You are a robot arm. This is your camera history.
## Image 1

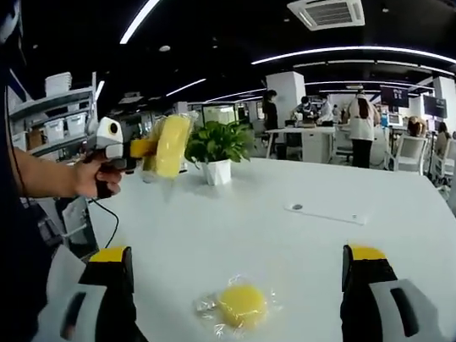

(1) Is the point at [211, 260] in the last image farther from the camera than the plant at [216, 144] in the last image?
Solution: no
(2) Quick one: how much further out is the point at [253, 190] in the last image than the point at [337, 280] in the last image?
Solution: about 53.2 cm
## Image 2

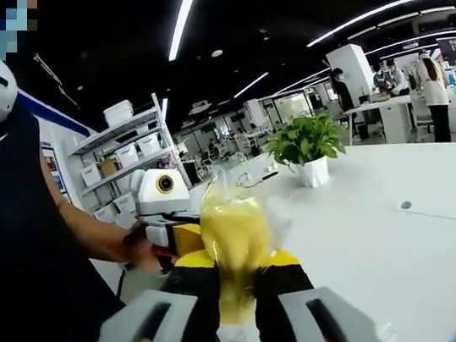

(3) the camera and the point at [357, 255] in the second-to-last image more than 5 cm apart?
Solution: yes
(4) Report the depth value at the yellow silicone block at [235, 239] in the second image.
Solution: about 9.5 cm
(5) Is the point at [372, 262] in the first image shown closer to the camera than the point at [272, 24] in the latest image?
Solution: yes
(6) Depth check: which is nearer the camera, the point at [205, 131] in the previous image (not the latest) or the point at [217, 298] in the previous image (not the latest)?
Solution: the point at [217, 298] in the previous image (not the latest)
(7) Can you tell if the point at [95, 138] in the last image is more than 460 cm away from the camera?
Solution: no
